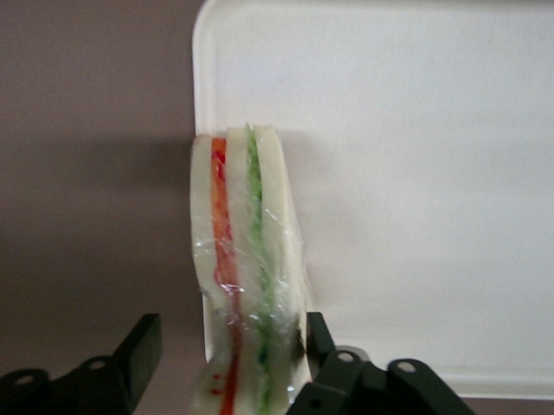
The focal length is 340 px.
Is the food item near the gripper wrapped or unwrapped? Wrapped in clear plastic
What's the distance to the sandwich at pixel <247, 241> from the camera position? 14.1 centimetres
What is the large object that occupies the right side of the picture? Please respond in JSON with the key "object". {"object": "white tray"}
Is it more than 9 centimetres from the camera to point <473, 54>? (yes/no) Yes
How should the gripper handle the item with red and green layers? Grip it gently to avoid crushing it.
